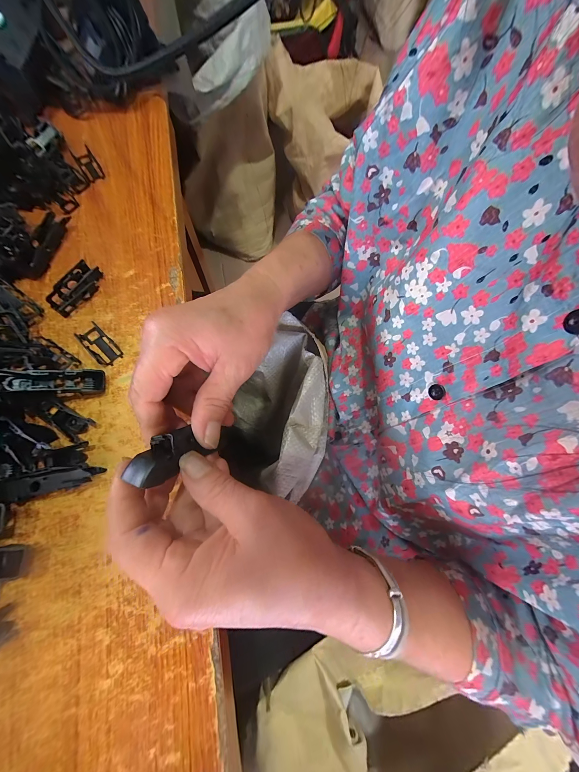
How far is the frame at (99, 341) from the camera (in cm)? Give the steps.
Opposite edges: (85, 331), (114, 363)
Real span ~ 3.8 cm
Apparent span = sqrt((114 - 85)**2 + (363 - 331)**2) = 43 px
Focal length ~ 270 px
Depth = focal length * real span / apparent span = 270 * 3.8 / 43 = 23.9 cm
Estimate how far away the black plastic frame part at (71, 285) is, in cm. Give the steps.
Opposite edges: (53, 309), (98, 267)
Real span ~ 5.7 cm
Apparent span = sqrt((98 - 53)**2 + (309 - 267)**2) = 62 px
Depth = focal length * real span / apparent span = 270 * 5.7 / 62 = 24.8 cm
